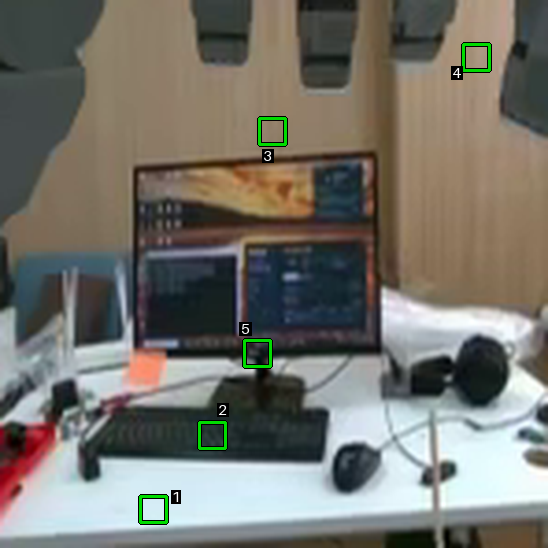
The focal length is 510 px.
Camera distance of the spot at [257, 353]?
It's 106.4 centimeters away.
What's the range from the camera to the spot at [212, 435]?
Its depth is about 93.0 centimeters.
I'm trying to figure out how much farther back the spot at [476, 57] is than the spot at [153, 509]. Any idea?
161.1 centimeters behind.
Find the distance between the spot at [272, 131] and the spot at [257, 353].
Approximately 165.4 centimeters.
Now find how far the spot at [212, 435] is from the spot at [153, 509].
Somewhere around 18.4 centimeters.
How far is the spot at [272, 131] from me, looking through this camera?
I'd say 257.5 centimeters.
